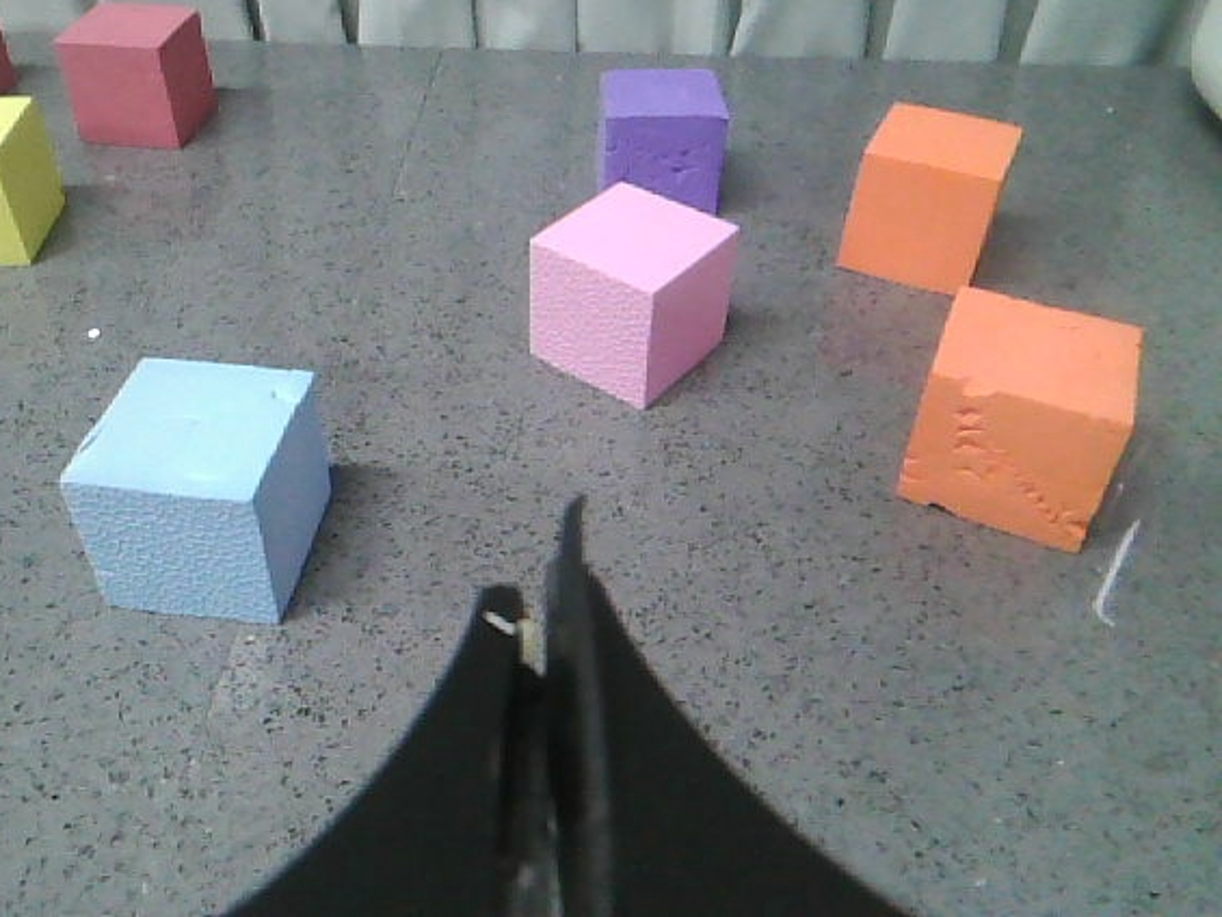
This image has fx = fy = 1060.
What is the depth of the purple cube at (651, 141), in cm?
51.7
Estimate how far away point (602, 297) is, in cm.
41.4
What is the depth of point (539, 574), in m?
0.367
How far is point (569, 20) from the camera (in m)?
0.716
